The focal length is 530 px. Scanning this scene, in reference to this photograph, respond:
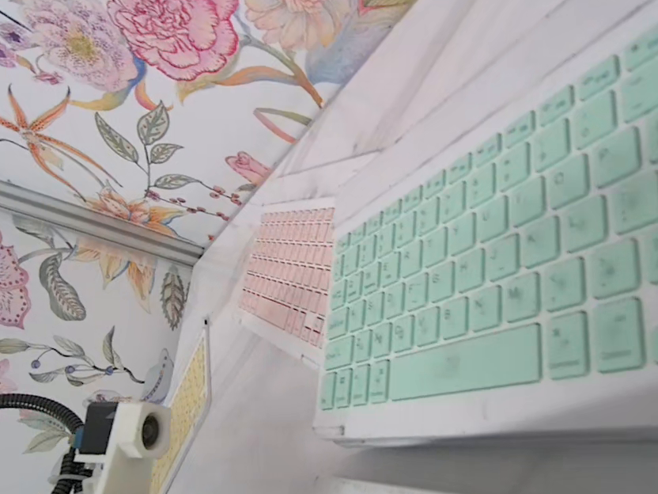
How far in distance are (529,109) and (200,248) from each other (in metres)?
0.76

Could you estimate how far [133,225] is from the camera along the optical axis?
0.86 metres

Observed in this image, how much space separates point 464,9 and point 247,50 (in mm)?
254

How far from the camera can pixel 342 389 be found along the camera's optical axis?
276mm

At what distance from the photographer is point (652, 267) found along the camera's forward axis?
150 millimetres

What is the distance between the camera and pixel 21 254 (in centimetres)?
80.2

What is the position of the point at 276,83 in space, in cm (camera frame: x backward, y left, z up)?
(-56.6, 5.7, 15.6)

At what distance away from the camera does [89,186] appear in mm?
779

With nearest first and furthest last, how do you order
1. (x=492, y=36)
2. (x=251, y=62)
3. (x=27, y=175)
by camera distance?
1. (x=492, y=36)
2. (x=251, y=62)
3. (x=27, y=175)

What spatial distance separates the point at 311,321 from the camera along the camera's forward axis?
15.74 inches

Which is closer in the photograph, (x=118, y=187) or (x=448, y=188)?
(x=448, y=188)

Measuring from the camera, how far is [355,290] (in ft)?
0.97

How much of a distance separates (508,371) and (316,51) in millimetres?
408

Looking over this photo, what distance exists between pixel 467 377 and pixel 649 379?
0.07 meters

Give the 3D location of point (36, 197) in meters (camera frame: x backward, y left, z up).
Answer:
(-0.810, 0.454, 0.070)

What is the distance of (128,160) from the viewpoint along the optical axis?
0.72 metres

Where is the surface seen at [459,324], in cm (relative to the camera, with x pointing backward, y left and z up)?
(-21.1, -5.1, -2.9)

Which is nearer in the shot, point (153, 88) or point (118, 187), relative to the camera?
point (153, 88)

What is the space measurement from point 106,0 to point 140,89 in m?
0.11

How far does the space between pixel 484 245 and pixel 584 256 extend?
0.05 metres

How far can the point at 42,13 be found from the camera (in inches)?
20.69

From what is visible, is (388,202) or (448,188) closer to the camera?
(448,188)

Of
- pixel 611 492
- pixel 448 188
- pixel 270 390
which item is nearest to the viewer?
pixel 611 492
